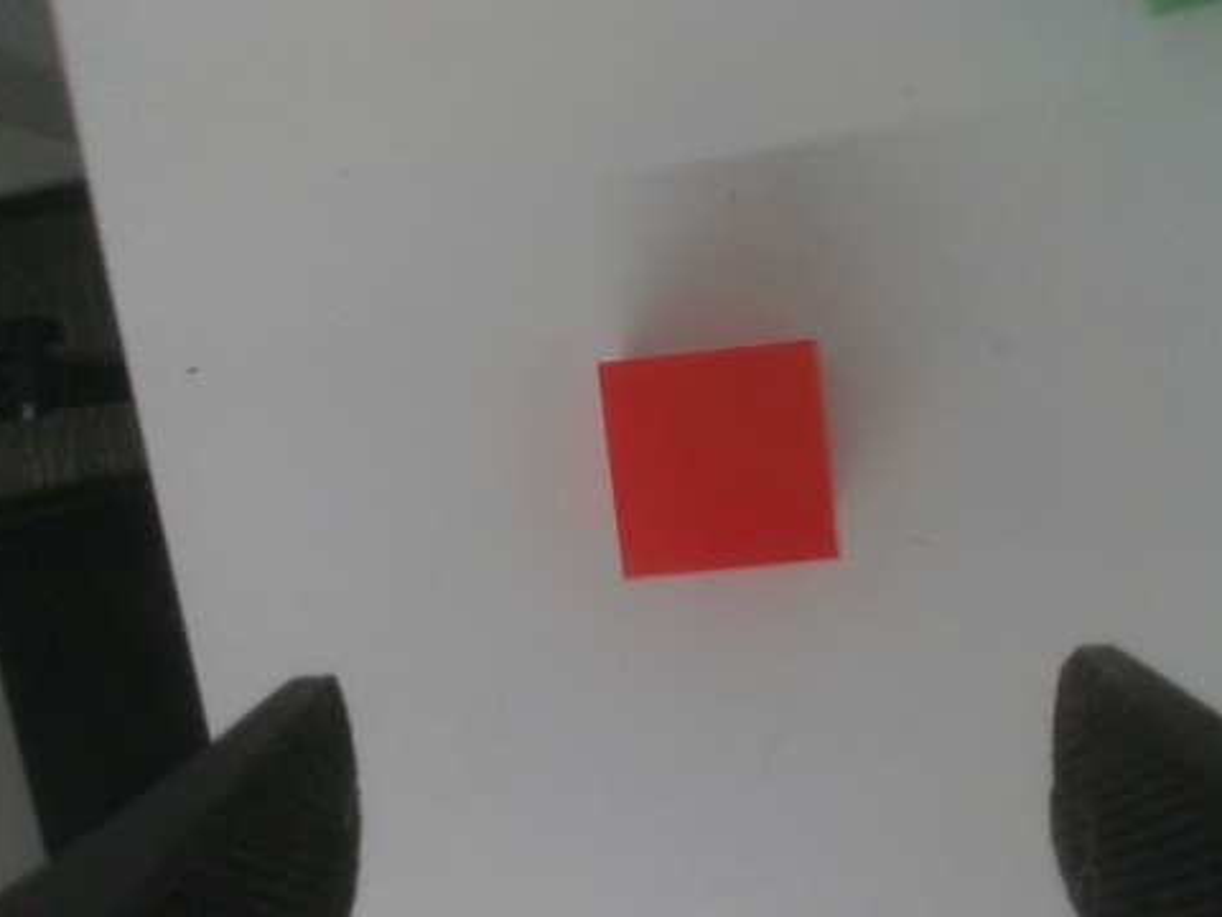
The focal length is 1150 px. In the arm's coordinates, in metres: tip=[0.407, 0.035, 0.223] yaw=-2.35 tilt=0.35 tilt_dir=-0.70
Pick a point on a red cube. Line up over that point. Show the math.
Red cube: at (721, 459)
Where the gripper would land: (717, 565)
Offset right in the picture ≈ 0.002 m
Offset up in the picture ≈ 0.029 m
Picture right, in the arm's axes = (cos(yaw), sin(yaw)) = (cos(-2.35), sin(-2.35)) = (-0.703, -0.711)
Picture up, in the arm's axes = (-sin(yaw), cos(yaw)) = (0.711, -0.703)
Move = offset right × picture right + offset up × picture up = 0.002 × (-0.703, -0.711) + 0.029 × (0.711, -0.703) = (0.019, -0.022) m
Target = tip + move = (0.407, 0.035) + (0.019, -0.022) = (0.426, 0.013) m
Distance to move = √(0.019² + (-0.022)²) = 0.029 m
Already lined up (within 0.02 m)? 0.029 ≥ 0.02, so no
